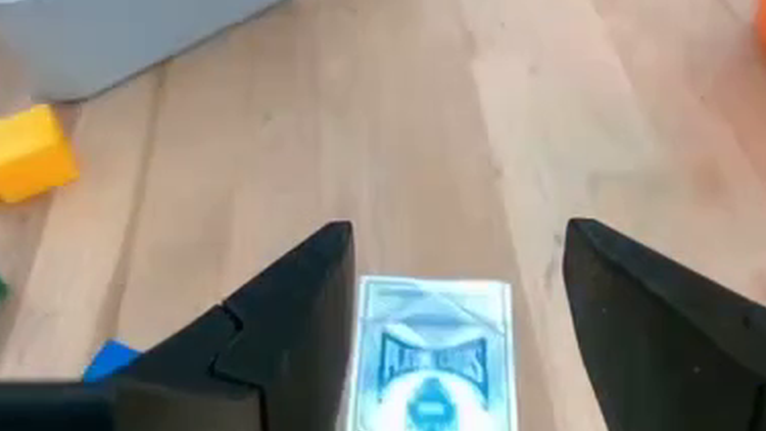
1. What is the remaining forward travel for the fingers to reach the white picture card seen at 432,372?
11.8cm.
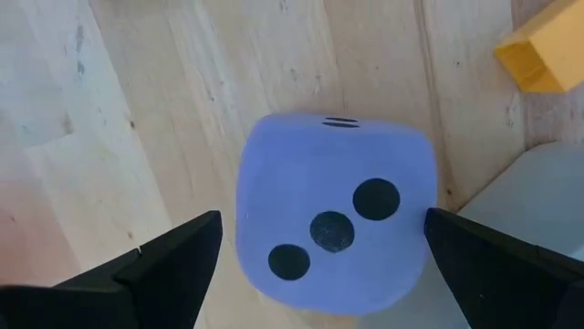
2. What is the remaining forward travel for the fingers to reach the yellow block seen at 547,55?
4.4cm.
